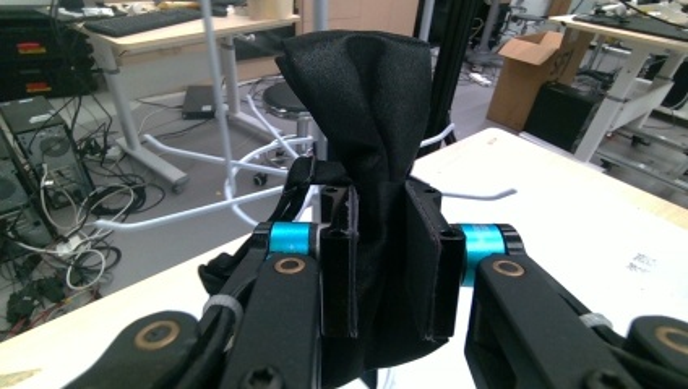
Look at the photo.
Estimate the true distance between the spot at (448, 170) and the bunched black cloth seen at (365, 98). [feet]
about 1.8 feet
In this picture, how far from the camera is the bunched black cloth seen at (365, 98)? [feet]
about 0.3 feet
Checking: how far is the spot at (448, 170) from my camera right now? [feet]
about 2.0 feet
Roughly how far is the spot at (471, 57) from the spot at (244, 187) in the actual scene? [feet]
about 9.0 feet
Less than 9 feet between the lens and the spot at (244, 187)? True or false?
true
